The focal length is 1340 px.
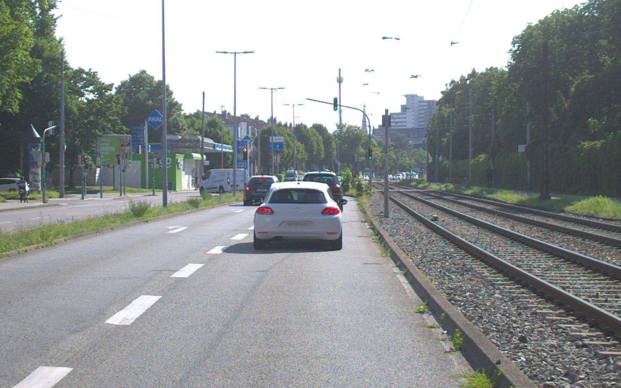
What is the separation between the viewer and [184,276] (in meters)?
19.4

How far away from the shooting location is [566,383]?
9514mm

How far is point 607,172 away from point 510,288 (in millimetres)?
57057

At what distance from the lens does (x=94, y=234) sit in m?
31.4

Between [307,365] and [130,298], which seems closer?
[307,365]

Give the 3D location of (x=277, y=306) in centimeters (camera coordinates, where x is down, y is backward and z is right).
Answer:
(128, -1528, -37)

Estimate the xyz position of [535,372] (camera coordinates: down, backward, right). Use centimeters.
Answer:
(132, -989, 167)

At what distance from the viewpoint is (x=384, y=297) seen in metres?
16.6

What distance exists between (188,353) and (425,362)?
203cm

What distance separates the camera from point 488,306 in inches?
582

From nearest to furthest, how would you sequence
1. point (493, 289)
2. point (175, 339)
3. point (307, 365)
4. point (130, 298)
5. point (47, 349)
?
1. point (307, 365)
2. point (47, 349)
3. point (175, 339)
4. point (130, 298)
5. point (493, 289)

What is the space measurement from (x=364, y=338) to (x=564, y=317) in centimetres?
230

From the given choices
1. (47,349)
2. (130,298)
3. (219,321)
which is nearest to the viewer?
(47,349)

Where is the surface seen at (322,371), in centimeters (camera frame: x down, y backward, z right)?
(138, -1043, 10)

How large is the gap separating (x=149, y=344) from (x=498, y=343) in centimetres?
307

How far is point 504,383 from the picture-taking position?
9.69m

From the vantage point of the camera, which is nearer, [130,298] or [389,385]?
[389,385]

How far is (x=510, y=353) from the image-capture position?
36.1 ft

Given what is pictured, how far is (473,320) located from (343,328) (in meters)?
1.30

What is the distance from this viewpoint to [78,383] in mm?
9619

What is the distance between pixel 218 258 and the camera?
77.4 ft

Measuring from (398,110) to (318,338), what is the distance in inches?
1279

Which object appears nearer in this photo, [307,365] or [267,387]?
[267,387]
